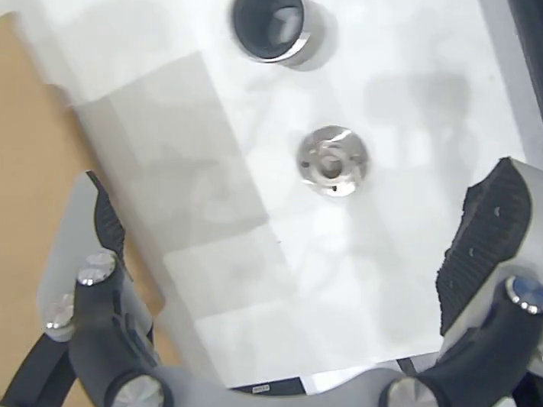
> Is it the short metal cup at column 274, row 22 or the small metal disc at column 334, row 163 that's closer to the camera?
[A] the short metal cup [B] the small metal disc
A
> How wide does the small metal disc at column 334, row 163 measure?
[A] 12.1 cm [B] 5.6 cm
B
> Measure the straight-line distance from the small metal disc at column 334, row 163 to the short metal cup at column 274, row 22.
[A] 21.8 cm [B] 11.6 cm
B
